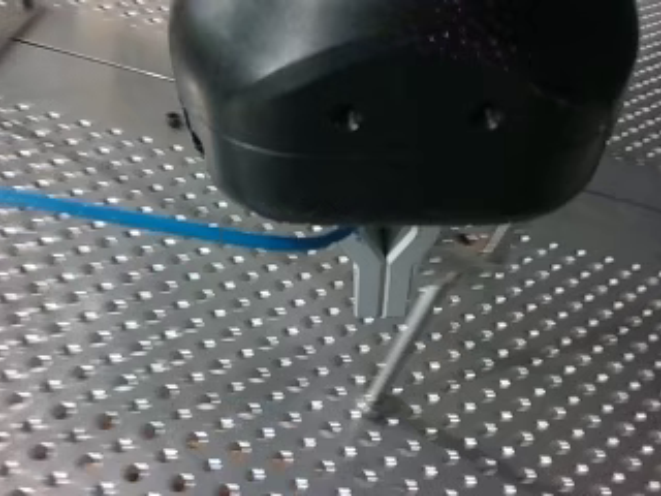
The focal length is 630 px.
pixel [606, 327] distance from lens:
38.6 centimetres.
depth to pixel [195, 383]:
30.7 centimetres.
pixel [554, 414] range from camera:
34.1 centimetres.
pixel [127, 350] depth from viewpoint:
30.7 centimetres.
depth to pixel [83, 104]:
42.2 centimetres.
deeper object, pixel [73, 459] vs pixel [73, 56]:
Pixel [73, 56].
